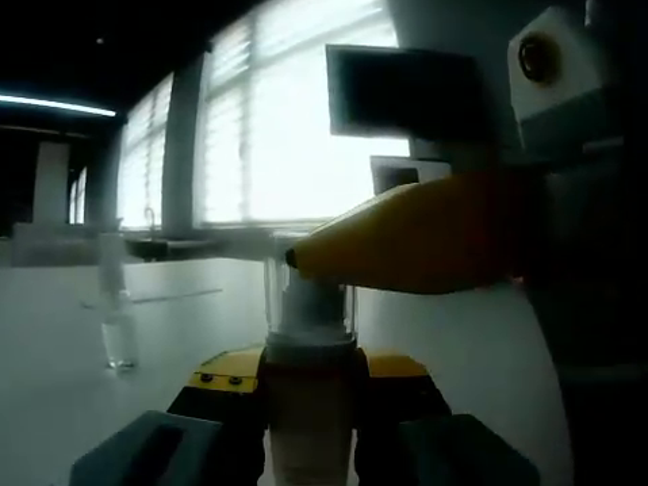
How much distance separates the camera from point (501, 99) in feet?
2.822

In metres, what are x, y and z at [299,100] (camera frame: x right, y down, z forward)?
(-0.136, -0.860, 1.599)

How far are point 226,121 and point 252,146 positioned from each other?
1.405 feet

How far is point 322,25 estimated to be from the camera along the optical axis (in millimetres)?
1466

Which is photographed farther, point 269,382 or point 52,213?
point 52,213

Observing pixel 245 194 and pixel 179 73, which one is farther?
pixel 179 73

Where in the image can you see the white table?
[7, 372]

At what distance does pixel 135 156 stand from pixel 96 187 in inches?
64.31

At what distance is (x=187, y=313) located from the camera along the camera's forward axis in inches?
16.04

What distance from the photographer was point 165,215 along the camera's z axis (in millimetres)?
2519

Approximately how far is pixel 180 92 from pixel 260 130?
1464mm

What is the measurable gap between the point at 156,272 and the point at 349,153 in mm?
1065

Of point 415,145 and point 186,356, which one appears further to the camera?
point 415,145

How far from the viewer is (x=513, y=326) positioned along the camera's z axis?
297mm

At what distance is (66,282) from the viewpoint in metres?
0.522

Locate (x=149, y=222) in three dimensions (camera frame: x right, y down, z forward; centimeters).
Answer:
(-189.5, -20.2, 273.1)

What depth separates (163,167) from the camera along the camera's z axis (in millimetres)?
2560

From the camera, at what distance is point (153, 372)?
0.663 ft
